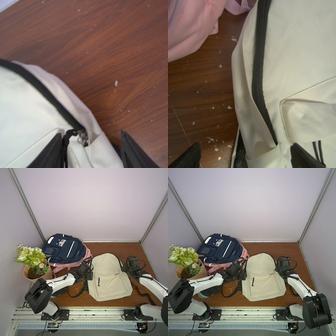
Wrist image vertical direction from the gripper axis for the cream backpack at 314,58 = up
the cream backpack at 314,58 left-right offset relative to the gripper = 11.0 centimeters right
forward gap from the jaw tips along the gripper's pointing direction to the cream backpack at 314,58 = 8.8 centimeters
